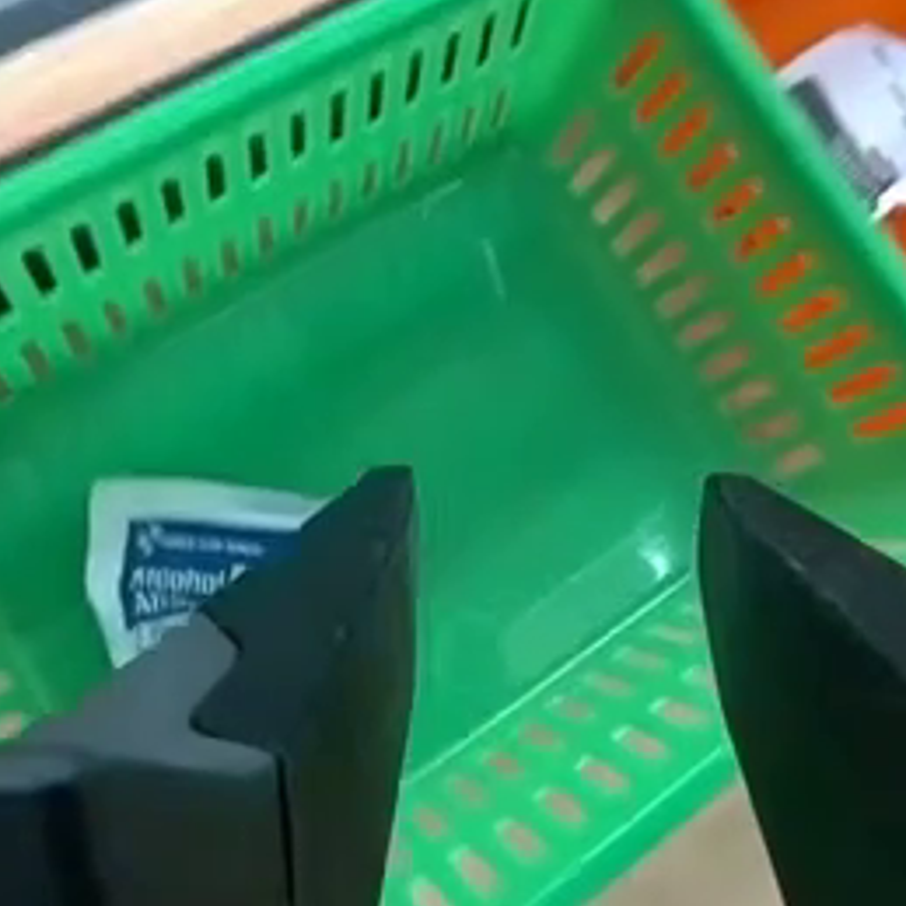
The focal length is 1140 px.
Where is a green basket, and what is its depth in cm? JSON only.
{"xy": [473, 246], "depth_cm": 21.2}
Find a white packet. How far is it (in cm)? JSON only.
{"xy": [183, 536], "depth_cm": 18.2}
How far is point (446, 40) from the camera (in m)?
0.173
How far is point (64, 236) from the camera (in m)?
0.154
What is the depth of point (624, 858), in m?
0.137
